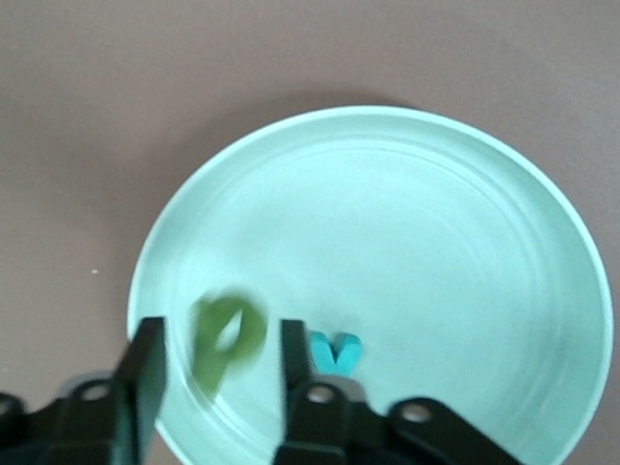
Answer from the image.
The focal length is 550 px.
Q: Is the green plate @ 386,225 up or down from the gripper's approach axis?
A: up
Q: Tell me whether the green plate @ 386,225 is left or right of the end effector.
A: right
